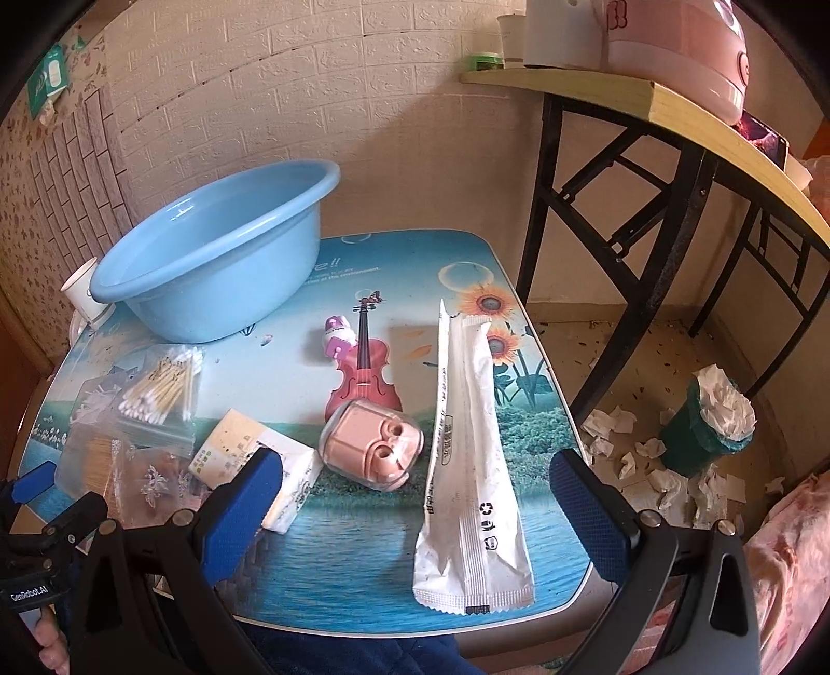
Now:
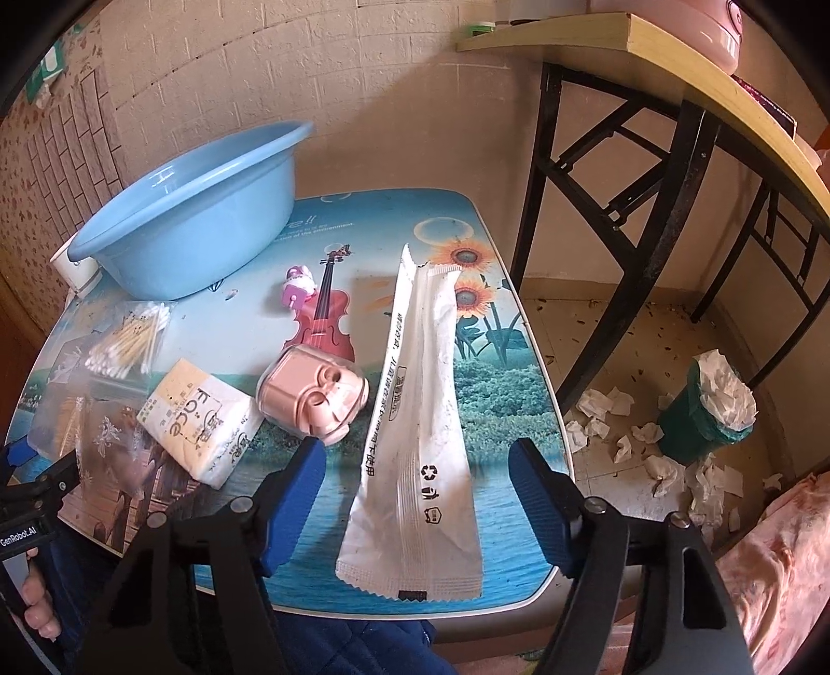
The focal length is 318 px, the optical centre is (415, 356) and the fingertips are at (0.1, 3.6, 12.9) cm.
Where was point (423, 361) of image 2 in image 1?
[470, 411]
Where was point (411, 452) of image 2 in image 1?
[469, 493]
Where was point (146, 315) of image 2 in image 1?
[180, 360]
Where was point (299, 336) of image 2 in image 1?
[345, 385]
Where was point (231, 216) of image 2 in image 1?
[265, 265]
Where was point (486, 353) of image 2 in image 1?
[518, 399]
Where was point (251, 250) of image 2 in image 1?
[283, 296]
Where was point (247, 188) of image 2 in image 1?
[281, 238]
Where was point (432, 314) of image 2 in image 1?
[472, 367]
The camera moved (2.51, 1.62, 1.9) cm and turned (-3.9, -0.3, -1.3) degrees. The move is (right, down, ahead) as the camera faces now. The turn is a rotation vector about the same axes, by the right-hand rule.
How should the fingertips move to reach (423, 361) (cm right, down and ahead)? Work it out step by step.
Same point in image 1: (470, 411)
Lens distortion: small
With the camera's turn undone = (470, 411) rotated by (3.9, 0.3, 1.3) degrees = (470, 390)
Disparity in x = 470 - 423 = 47 px
Pixels from centre = 470 - 415 = 55 px
Depth = (focal length × move right - pixels from centre × move ahead) / disparity = (318 × 2.51 - 55 × 1.9) / 47 = (798.18 - 104.5) / 47 = 693.68 / 47 = 14.8 cm
Right of the camera = (x - centre x) × depth / focal length = (423 - 415) × 14.8 / 318 = 0.4 cm
Down from the camera = (y - centre y) × depth / focal length = (361 - 356) × 14.8 / 318 = 0.2 cm
From the fingertips = (right, down, depth) - fingertips = (0.4, 0.2, 14.8) - (0.1, 3.6, 12.9) = (0.3, -3.4, 1.9) cm
Between the fingers? no
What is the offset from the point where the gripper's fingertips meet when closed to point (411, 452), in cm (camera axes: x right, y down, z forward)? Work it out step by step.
Same point in image 1: (469, 493)
Lens distortion: too large to triangulate
Depth ≈ 11.5 cm
Right of the camera = (x - centre x) × depth / focal length = (411 - 415) × 11.5 / 318 = -0.1 cm
Down from the camera = (y - centre y) × depth / focal length = (452 - 356) × 11.5 / 318 = 3.5 cm
From the fingertips = (right, down, depth) - fingertips = (-0.1, 3.5, 11.5) - (0.1, 3.6, 12.9) = (-0.2, -0.1, -1.4) cm
Between the fingers? yes
